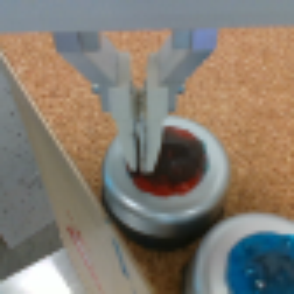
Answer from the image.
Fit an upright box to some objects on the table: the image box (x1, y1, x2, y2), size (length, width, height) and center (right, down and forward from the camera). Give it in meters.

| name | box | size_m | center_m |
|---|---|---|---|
| silver round container | [102, 116, 231, 248] | [0.065, 0.057, 0.039] | [0.012, 0.022, 0.199] |

